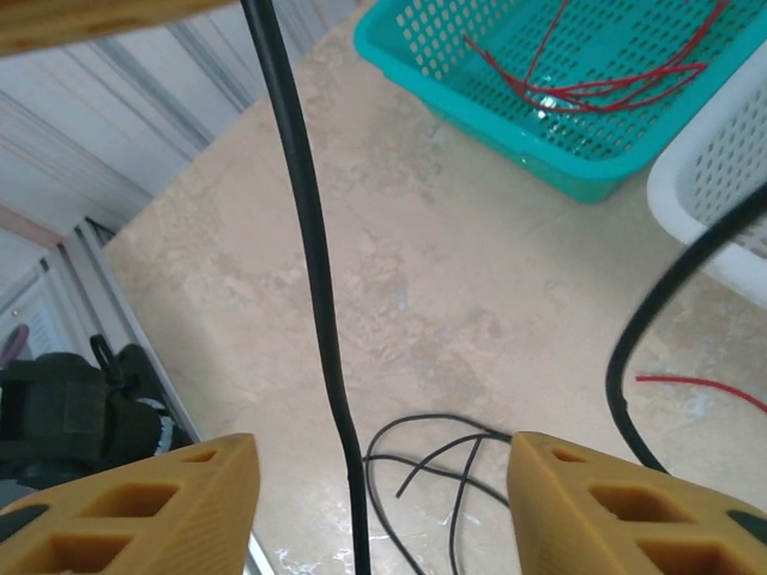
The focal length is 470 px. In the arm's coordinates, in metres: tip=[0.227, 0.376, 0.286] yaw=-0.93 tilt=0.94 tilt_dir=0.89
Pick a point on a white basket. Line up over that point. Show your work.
White basket: at (712, 164)
Where the gripper would land: (509, 488)
Error right in the image ≈ 0.147 m
Error up in the image ≈ 0.179 m
Image right, in the arm's axes = (cos(yaw), sin(yaw)) = (cos(-0.93), sin(-0.93)) = (0.598, -0.802)
Image up, in the arm's axes = (-sin(yaw), cos(yaw)) = (0.802, 0.598)
Move = error right · image right + error up · image up = 0.147 · (0.598, -0.802) + 0.179 · (0.802, 0.598) = (0.231, -0.011) m
New position = tip + move = (0.227, 0.376) + (0.231, -0.011) = (0.458, 0.365) m
Length of the move = √(0.231² + (-0.011)²) = 0.231 m
Lined up already (within 0.02 m)? 0.231 ≥ 0.02, so no
